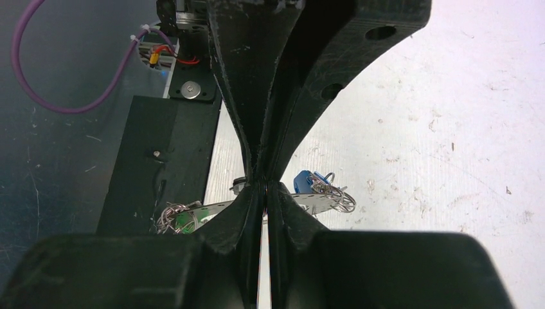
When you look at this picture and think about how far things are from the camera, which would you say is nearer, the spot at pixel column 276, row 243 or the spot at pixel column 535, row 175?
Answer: the spot at pixel column 276, row 243
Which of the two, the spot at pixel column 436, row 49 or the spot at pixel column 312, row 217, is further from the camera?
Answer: the spot at pixel column 436, row 49
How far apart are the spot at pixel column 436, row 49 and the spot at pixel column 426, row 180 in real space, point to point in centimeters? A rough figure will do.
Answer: 22 cm
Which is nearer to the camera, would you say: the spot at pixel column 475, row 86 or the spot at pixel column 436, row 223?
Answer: the spot at pixel column 436, row 223
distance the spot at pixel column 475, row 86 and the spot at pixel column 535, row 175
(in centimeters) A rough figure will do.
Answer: 15 cm
